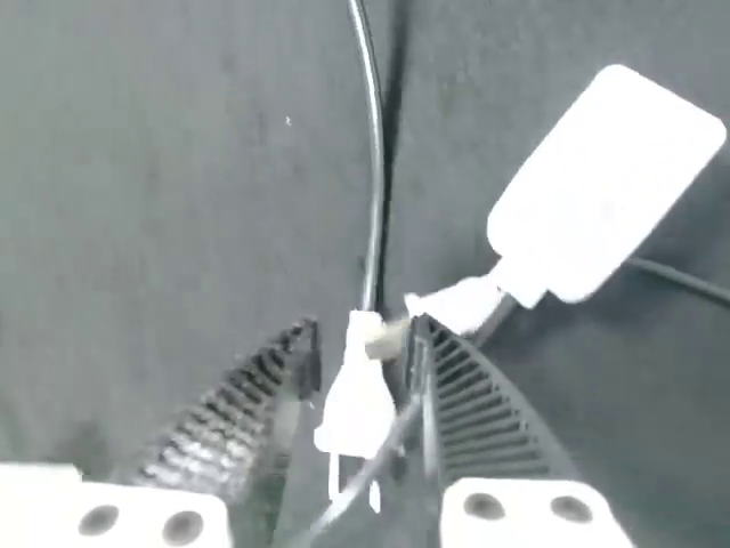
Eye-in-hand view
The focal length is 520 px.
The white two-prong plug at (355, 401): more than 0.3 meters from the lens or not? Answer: no
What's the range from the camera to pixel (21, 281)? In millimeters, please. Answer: The depth is 204 millimeters.
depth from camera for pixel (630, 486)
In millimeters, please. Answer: The camera is 132 millimeters from pixel (630, 486).
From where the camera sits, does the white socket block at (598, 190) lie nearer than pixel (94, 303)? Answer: yes
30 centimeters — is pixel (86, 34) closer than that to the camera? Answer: yes
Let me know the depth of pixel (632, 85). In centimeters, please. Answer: About 10.9 centimeters.
